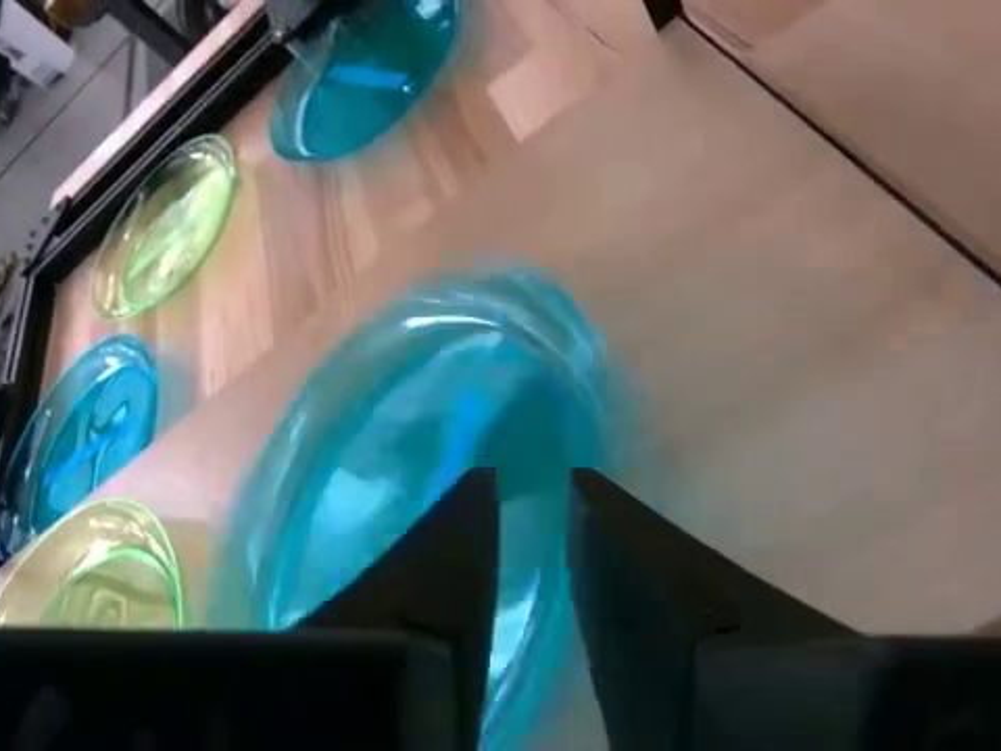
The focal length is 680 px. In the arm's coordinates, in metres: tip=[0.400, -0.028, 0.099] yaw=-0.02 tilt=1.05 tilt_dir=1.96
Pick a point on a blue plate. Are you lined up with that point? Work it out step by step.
Blue plate: at (90, 424)
Where the gripper would land if lowered vertically: (681, 586)
Offset right in the picture ≈ -0.382 m
Offset up in the picture ≈ 0.173 m
Picture right, in the arm's axes = (cos(yaw), sin(yaw)) = (cos(-0.02), sin(-0.02)) = (1.000, -0.020)
Picture up, in the arm's axes = (-sin(yaw), cos(yaw)) = (0.020, 1.000)
Move = offset right × picture right + offset up × picture up = -0.382 × (1.000, -0.020) + 0.173 × (0.020, 1.000) = (-0.379, 0.181) m
New position = tip + move = (0.400, -0.028) + (-0.379, 0.181) = (0.021, 0.153) m
Length of the move = √((-0.379)² + 0.181²) = 0.420 m
Lined up (within 0.02 m)? 0.420 ≥ 0.02, so no
